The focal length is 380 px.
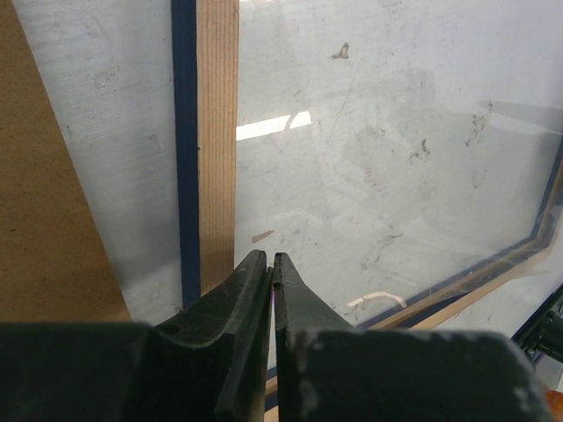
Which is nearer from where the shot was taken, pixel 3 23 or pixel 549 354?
pixel 3 23

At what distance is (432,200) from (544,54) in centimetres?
16.0

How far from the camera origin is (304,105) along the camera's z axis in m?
0.171

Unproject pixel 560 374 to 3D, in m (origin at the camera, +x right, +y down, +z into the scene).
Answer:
(0.496, 0.291, 0.660)

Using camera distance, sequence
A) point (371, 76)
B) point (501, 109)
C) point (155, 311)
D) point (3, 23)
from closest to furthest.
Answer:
point (3, 23), point (155, 311), point (371, 76), point (501, 109)

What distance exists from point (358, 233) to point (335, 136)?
0.066 metres

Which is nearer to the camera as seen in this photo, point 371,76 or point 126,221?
point 126,221

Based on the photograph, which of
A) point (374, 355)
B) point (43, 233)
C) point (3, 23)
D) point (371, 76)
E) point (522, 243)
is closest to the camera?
point (374, 355)

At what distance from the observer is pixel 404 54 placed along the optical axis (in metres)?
0.200

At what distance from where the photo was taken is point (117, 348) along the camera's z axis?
1.28 inches

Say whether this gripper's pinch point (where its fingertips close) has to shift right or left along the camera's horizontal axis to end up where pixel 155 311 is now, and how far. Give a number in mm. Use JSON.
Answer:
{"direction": "left", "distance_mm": 48}

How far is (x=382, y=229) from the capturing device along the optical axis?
24.0 centimetres

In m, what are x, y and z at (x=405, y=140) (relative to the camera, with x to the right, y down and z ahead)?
(0.073, -0.042, 0.225)

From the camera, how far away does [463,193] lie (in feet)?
0.961

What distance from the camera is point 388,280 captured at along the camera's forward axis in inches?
10.46

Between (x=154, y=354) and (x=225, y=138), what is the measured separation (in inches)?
4.52

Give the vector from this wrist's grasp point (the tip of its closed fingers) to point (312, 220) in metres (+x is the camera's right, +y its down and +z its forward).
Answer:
(0.020, -0.014, 0.049)

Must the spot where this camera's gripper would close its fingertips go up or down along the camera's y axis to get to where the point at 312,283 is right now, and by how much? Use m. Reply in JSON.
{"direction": "down", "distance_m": 0.022}

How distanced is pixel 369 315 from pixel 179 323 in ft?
0.687

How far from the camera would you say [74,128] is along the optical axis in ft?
0.389

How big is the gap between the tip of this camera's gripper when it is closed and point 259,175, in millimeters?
39

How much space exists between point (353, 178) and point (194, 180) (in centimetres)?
9.6

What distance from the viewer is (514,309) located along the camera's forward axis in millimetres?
487

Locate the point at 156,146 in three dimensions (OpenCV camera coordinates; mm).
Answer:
(-44, -23, 136)

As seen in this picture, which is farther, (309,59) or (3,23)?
(309,59)

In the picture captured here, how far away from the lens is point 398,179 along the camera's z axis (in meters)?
0.234

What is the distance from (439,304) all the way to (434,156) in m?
0.140
